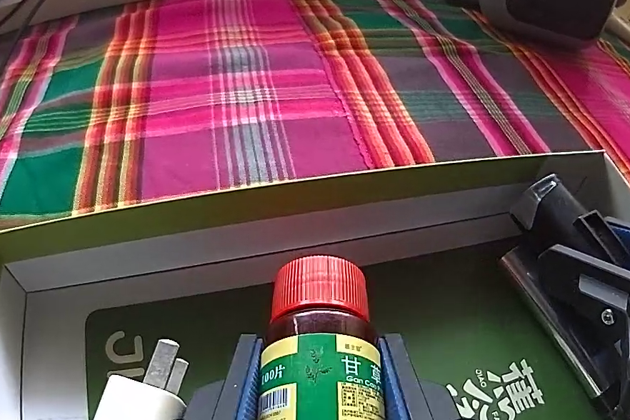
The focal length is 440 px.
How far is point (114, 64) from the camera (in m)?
0.219
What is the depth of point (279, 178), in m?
0.178
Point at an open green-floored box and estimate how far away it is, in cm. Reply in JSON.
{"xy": [247, 206], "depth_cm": 13.2}
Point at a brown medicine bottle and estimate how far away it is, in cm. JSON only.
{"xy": [322, 392], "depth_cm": 9.3}
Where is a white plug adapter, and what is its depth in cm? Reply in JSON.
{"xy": [136, 406], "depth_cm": 8.8}
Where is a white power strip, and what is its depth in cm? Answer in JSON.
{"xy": [59, 0], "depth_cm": 25.2}
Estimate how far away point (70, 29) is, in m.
0.250
